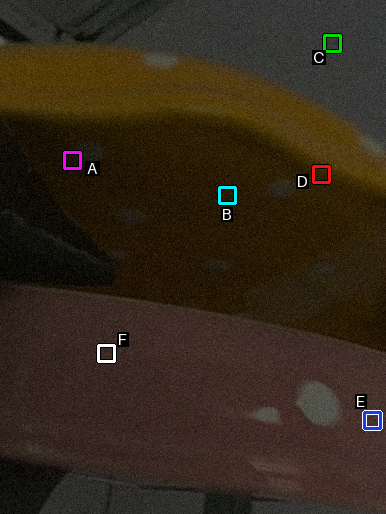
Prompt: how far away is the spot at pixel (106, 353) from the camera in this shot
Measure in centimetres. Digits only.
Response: 8.6

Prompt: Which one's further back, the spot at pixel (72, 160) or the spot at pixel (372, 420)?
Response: spot at pixel (72, 160)

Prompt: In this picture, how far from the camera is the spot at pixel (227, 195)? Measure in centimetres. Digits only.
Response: 14.1

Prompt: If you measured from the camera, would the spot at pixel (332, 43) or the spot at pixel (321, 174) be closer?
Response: spot at pixel (321, 174)

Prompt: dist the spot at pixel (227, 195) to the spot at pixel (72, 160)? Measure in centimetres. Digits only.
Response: 3.2

